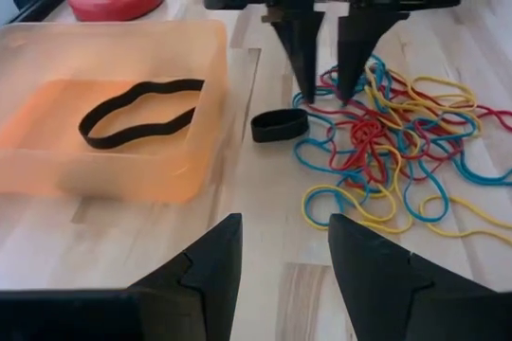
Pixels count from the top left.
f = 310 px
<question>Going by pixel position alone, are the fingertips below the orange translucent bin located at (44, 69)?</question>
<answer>Yes.</answer>
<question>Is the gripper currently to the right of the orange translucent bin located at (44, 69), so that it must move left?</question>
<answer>Yes.</answer>
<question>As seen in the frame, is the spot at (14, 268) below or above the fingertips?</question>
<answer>Below.</answer>
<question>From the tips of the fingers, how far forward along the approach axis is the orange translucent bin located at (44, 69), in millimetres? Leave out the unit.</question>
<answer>286</answer>
